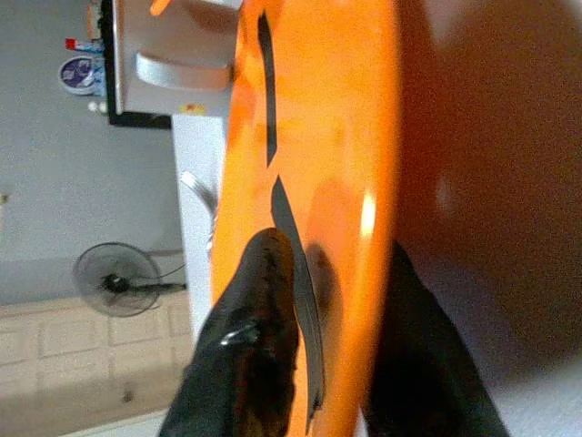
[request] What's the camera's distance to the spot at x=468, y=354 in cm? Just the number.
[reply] 6.3
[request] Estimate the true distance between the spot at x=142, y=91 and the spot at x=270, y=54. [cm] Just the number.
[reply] 14.0
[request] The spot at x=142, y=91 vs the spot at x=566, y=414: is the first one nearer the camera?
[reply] no
